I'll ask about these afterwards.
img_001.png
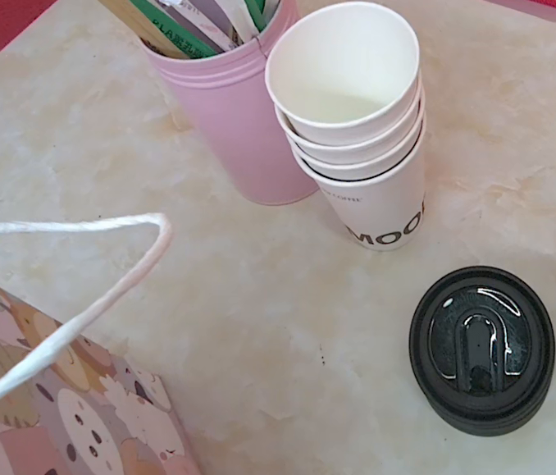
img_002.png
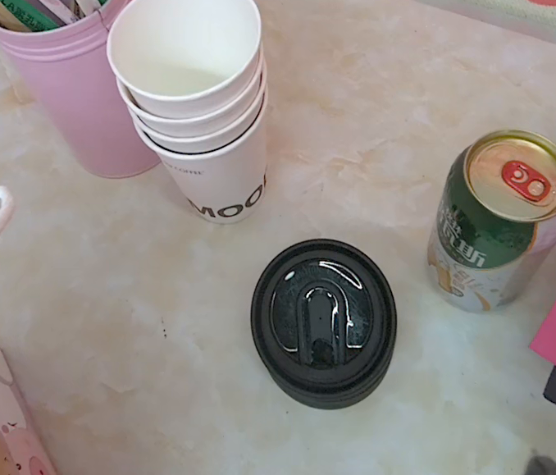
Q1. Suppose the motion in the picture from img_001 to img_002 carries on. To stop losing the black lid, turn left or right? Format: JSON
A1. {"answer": "left"}

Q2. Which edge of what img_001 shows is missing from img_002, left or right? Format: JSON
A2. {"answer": "left"}

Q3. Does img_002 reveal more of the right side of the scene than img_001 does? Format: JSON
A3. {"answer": "yes"}

